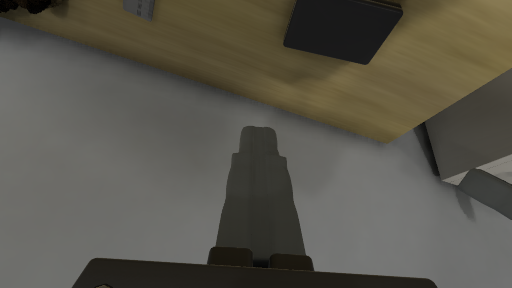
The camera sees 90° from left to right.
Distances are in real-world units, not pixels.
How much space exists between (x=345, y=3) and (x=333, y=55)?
0.210 ft

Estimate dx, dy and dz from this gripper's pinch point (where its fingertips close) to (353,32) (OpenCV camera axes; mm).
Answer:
(107, -120, 119)

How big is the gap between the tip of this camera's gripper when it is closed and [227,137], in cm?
21.6

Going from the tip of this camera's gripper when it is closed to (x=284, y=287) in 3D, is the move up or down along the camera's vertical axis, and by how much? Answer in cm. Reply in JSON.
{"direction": "down", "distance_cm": 3.5}

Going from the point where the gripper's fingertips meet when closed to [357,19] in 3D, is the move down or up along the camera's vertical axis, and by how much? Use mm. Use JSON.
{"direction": "up", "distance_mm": 128}

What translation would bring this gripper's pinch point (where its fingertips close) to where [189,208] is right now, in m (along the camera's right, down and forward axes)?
(-0.082, 0.082, 0.146)

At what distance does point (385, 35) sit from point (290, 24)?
0.346 feet

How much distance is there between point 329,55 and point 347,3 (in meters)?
0.064

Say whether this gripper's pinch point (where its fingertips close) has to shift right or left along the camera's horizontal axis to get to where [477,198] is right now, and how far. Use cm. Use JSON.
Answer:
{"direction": "right", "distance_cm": 14.4}

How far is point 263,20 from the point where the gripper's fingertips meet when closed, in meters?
0.198

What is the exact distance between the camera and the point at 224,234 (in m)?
0.082

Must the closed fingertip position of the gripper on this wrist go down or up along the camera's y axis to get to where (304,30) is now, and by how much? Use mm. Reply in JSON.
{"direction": "up", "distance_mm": 124}

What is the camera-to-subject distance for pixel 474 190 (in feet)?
0.561

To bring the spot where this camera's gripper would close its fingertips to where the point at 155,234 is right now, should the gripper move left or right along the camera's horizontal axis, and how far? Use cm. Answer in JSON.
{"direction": "left", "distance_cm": 11.3}

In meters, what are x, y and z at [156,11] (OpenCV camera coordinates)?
(-0.120, -0.159, 0.311)

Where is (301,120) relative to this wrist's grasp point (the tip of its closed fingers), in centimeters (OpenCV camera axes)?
(7.7, -3.7, 27.9)

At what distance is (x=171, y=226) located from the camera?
0.298 metres

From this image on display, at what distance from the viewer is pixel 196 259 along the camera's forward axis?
29.1cm

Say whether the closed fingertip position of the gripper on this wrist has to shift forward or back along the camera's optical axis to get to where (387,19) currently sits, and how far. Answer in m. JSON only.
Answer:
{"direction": "forward", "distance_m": 0.102}

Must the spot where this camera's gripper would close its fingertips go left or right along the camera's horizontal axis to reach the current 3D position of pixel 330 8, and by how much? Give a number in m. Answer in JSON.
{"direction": "right", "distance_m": 0.076}
